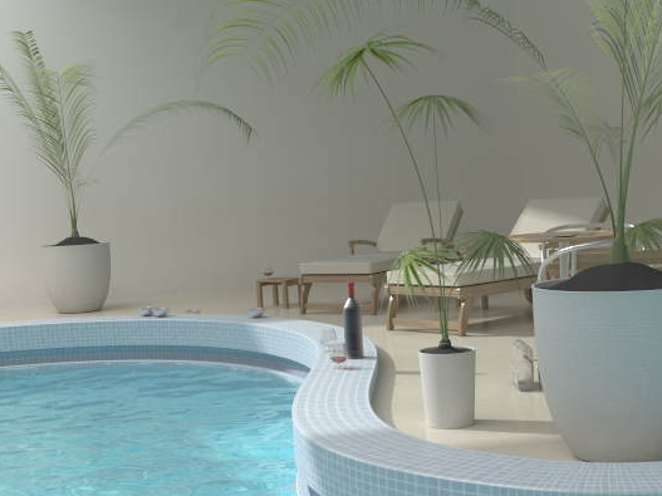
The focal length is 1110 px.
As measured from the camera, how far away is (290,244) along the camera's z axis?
12.4m

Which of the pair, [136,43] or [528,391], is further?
[136,43]

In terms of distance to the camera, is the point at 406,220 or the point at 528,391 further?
the point at 406,220

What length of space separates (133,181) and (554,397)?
8.35 metres

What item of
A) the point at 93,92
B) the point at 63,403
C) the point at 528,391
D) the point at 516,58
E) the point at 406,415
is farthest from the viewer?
the point at 516,58

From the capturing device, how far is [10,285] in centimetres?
1134

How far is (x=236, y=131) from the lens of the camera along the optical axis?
1210cm

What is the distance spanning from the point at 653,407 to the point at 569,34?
8.95 metres

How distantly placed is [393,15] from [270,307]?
14.0 ft

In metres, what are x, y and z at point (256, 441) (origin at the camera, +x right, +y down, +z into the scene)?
(-0.39, 1.02, 5.82)

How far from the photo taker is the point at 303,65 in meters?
12.3

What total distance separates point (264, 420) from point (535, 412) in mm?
1939

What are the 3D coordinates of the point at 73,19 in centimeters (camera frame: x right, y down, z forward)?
(-261, -231, 1149)

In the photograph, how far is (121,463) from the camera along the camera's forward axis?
549 cm

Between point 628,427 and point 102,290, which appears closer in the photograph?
point 628,427

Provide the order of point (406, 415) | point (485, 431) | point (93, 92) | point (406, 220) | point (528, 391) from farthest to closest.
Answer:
point (93, 92)
point (406, 220)
point (528, 391)
point (406, 415)
point (485, 431)

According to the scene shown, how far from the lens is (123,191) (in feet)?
38.4

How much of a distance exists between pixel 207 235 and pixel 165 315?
3.00 m

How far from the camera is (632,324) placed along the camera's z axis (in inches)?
149

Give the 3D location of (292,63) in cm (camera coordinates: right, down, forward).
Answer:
(-42, -201, 1230)

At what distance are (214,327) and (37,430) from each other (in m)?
2.31

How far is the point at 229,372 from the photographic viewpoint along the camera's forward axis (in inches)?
321

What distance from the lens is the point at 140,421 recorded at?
21.4ft
